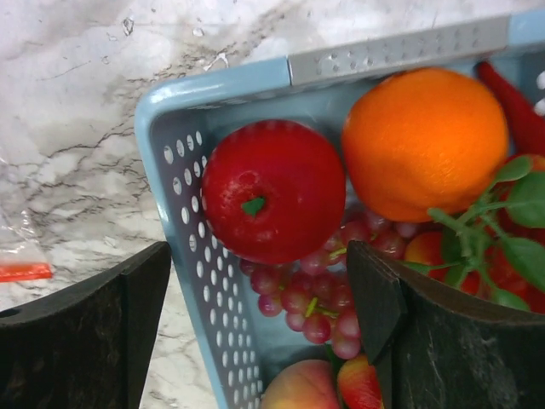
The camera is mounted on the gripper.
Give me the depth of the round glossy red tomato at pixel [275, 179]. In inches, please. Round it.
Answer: About 6 in
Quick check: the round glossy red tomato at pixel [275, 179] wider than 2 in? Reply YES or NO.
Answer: YES
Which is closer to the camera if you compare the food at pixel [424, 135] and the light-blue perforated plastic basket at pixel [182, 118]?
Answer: The food
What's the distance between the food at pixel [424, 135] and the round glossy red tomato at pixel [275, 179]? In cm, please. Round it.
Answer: About 7 cm
